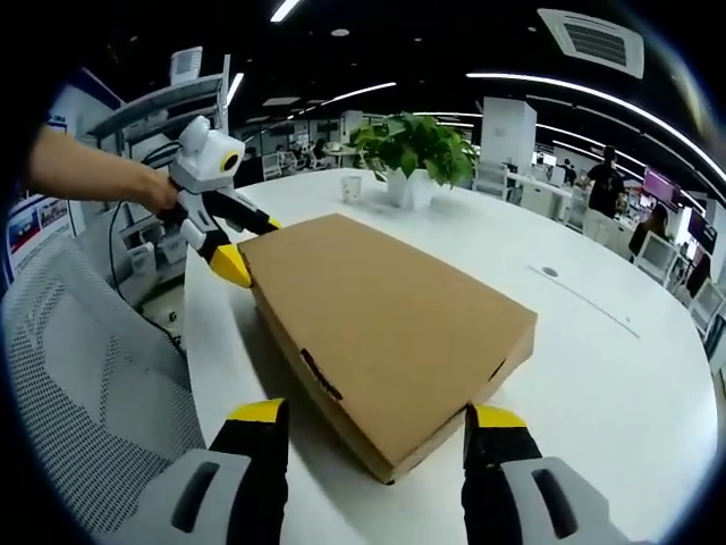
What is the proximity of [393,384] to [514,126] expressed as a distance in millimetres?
5729

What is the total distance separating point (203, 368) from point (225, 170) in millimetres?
224

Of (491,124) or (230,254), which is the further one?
(491,124)

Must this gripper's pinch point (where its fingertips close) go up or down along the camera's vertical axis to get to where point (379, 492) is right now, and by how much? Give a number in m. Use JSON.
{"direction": "down", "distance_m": 0.092}

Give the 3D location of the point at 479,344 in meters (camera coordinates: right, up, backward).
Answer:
(0.060, -0.030, -0.124)

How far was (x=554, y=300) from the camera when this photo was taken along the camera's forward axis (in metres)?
0.32

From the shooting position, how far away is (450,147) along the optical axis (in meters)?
0.52

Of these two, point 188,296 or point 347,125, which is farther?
point 347,125

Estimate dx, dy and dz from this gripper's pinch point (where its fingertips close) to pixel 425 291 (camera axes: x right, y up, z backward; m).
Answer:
(0.026, 0.055, -0.039)

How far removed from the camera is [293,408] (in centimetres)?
18.9

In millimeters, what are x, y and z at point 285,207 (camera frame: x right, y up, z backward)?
(-295, 284, -737)

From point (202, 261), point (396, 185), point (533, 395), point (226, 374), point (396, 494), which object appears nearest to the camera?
point (396, 494)

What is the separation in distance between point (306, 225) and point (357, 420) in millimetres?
254

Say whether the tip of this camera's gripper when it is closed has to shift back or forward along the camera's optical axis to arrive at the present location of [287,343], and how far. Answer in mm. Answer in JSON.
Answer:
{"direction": "forward", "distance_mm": 27}

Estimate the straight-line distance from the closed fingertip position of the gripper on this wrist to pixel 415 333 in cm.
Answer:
3.5

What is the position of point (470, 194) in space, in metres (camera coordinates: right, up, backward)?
(0.443, 0.441, -0.970)

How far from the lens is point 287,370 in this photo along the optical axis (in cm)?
22.4

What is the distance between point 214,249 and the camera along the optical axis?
186mm

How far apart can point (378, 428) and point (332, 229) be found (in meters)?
0.23

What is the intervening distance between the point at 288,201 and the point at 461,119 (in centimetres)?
604.1

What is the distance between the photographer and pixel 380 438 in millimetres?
84

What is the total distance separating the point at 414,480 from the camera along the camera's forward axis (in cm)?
13.7

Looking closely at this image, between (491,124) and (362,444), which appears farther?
(491,124)

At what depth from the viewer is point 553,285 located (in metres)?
0.36

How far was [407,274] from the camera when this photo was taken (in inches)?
7.29

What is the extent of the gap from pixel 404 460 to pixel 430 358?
5.4 centimetres

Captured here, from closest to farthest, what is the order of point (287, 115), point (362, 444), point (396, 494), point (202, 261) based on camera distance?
point (362, 444)
point (396, 494)
point (202, 261)
point (287, 115)
